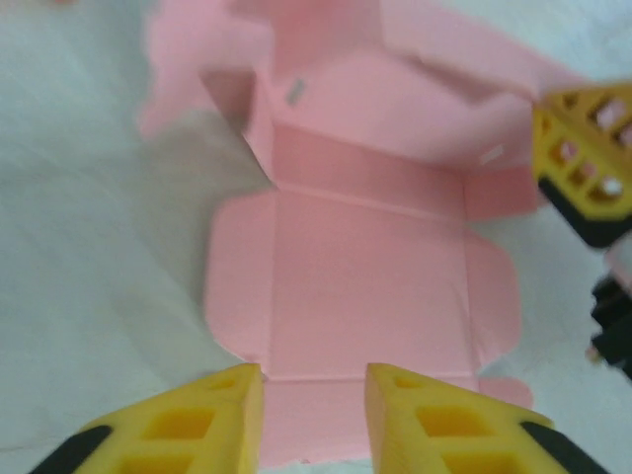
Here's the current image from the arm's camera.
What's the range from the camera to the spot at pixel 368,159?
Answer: 25.2 cm
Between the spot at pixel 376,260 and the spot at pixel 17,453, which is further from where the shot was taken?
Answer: The spot at pixel 376,260
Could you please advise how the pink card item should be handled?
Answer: Gently, folding along its creases
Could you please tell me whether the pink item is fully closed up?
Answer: No, it is lying open with its flaps spread out.
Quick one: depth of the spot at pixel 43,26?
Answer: 18.4 cm
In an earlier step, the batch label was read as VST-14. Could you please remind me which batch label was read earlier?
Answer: The batch label read earlier was VST-14.
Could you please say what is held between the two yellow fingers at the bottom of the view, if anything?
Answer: Nothing, as far as can be seen
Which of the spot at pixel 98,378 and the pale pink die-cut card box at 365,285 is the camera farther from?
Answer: The pale pink die-cut card box at 365,285
